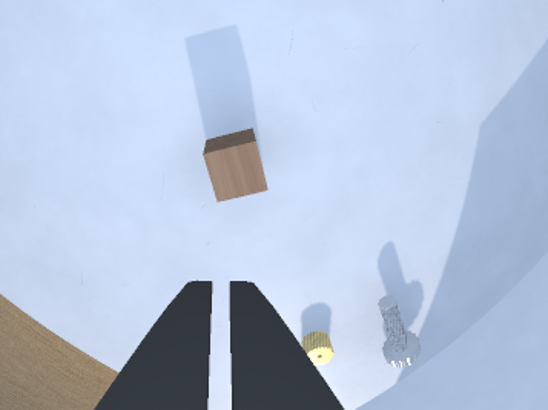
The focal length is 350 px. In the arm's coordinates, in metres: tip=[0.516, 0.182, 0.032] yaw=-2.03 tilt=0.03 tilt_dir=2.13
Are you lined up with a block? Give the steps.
Block: at (235, 165)
Going straight down, the gripper lands at: (224, 161)
Gap right in the picture ≈ 0.007 m
Gap up in the picture ≈ -0.002 m
Picture right, in the arm's axes = (cos(yaw), sin(yaw)) = (cos(-2.03), sin(-2.03)) = (-0.443, -0.896)
Picture up, in the arm's axes = (-sin(yaw), cos(yaw)) = (0.896, -0.443)
Move = gap right * picture right + gap up * picture up = 0.007 * (-0.443, -0.896) + (-0.002) * (0.896, -0.443) = (-0.005, -0.005) m
Goal = tip + move = (0.516, 0.182) + (-0.005, -0.005) = (0.511, 0.177) m
Distance to move = sqrt((-0.005)^2 + (-0.005)^2) = 0.007 m
Lined up (within 0.02 m)? 0.007 < 0.02, so yes
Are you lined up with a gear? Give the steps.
Gear: at (318, 347)
Going straight down, the gripper lands at: (224, 161)
Gap right in the picture ≈ 0.085 m
Gap up in the picture ≈ -0.177 m
Picture right, in the arm's axes = (cos(yaw), sin(yaw)) = (cos(-2.03), sin(-2.03)) = (-0.443, -0.896)
Picture up, in the arm's axes = (-sin(yaw), cos(yaw)) = (0.896, -0.443)
Move = gap right * picture right + gap up * picture up = 0.085 * (-0.443, -0.896) + (-0.177) * (0.896, -0.443) = (-0.196, 0.002) m
Goal = tip + move = (0.516, 0.182) + (-0.196, 0.002) = (0.320, 0.184) m
Distance to move = sqrt((-0.196)^2 + 0.002^2) = 0.196 m
Lined up (within 0.02 m)? 0.196 >= 0.02, so no
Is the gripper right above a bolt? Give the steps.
Bolt: at (401, 346)
Going straight down, the gripper lands at: (224, 161)
Gap right in the picture ≈ 0.169 m
Gap up in the picture ≈ -0.182 m
Picture right, in the arm's axes = (cos(yaw), sin(yaw)) = (cos(-2.03), sin(-2.03)) = (-0.443, -0.896)
Picture up, in the arm's axes = (-sin(yaw), cos(yaw)) = (0.896, -0.443)
Move = gap right * picture right + gap up * picture up = 0.169 * (-0.443, -0.896) + (-0.182) * (0.896, -0.443) = (-0.238, -0.071) m
Goal = tip + move = (0.516, 0.182) + (-0.238, -0.071) = (0.278, 0.111) m
Distance to move = sqrt((-0.238)^2 + (-0.071)^2) = 0.248 m
Lined up (within 0.02 m)? 0.248 >= 0.02, so no
